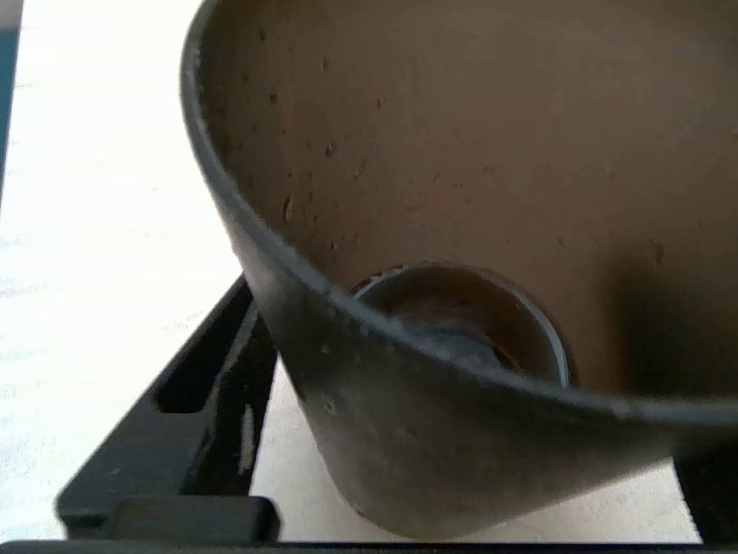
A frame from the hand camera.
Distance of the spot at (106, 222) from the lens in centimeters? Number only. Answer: 18.4
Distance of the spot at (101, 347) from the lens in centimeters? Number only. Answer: 15.4
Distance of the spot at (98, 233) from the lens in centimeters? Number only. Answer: 18.0
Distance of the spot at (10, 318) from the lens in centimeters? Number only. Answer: 16.0
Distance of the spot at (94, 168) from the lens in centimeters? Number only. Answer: 20.0
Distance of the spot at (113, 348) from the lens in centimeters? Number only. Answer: 15.4
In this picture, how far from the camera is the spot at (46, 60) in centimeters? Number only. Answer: 24.2
